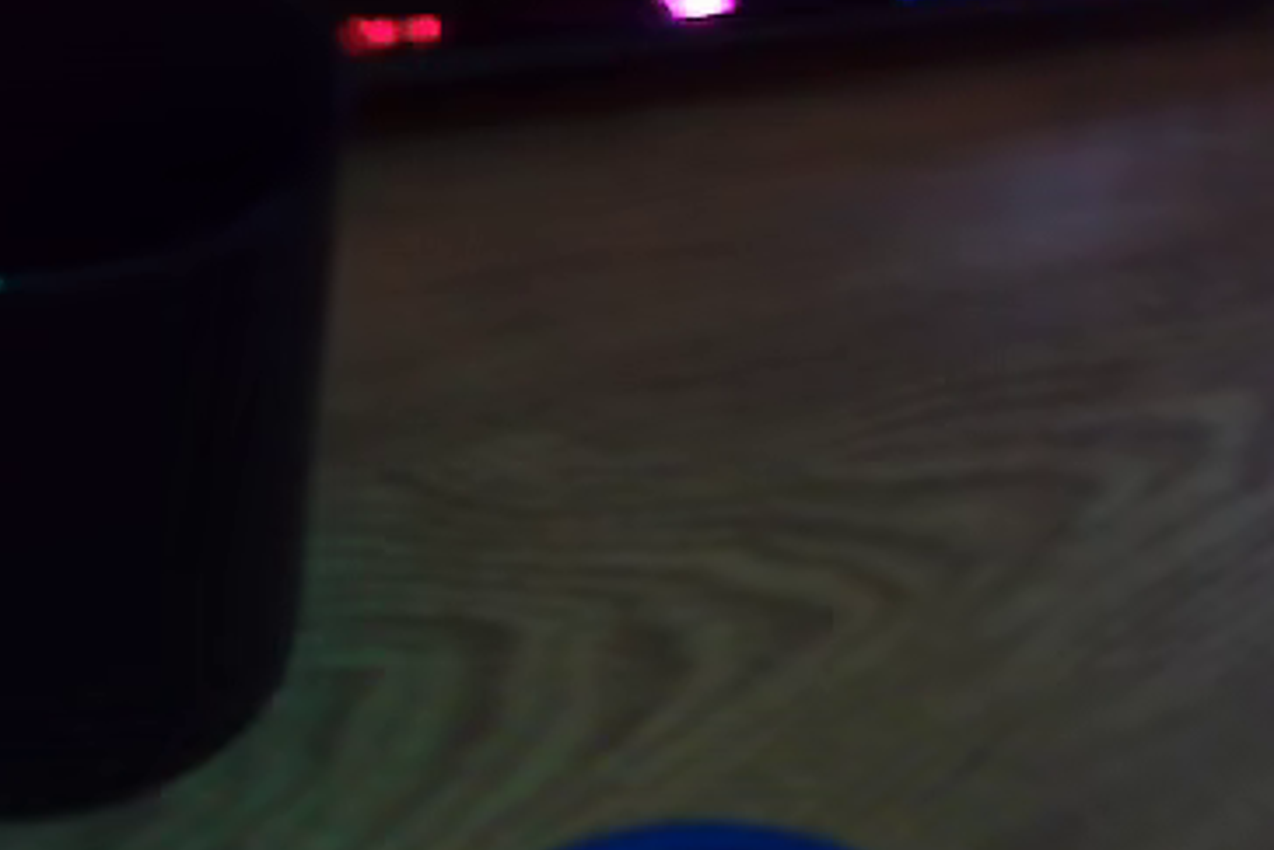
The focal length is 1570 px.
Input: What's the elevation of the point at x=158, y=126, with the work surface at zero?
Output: 6.7 centimetres
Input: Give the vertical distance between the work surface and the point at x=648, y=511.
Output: 0.0 centimetres
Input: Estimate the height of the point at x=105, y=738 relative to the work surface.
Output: 1.7 centimetres
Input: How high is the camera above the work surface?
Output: 20.1 centimetres
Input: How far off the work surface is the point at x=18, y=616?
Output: 4.5 centimetres
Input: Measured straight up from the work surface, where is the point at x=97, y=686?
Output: 2.9 centimetres
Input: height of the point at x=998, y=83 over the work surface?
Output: 0.0 centimetres
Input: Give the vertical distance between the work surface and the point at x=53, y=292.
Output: 9.5 centimetres
